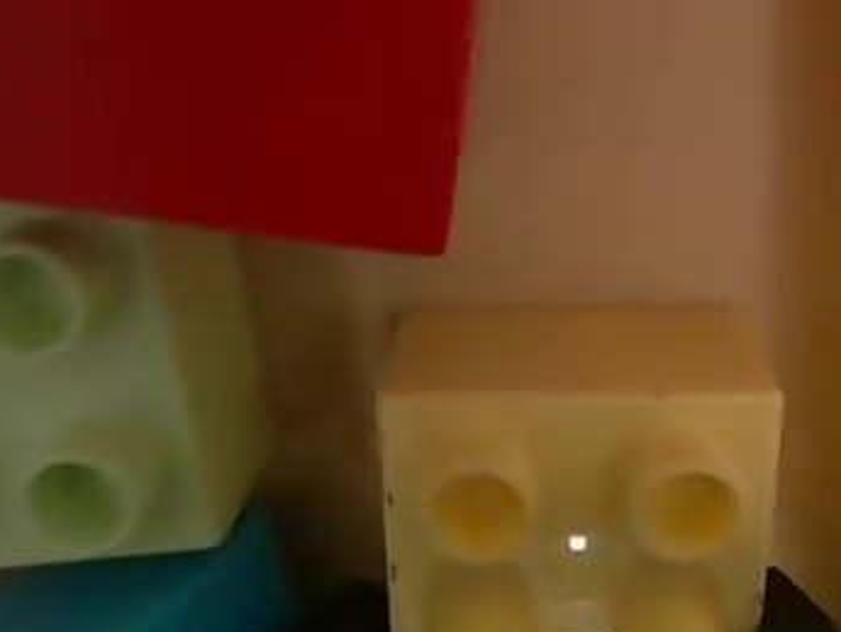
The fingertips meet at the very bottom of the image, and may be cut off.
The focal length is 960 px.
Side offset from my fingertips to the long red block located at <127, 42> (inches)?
1.0 to the left

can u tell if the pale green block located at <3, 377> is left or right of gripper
left

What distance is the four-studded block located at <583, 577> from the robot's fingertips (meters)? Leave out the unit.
0.020

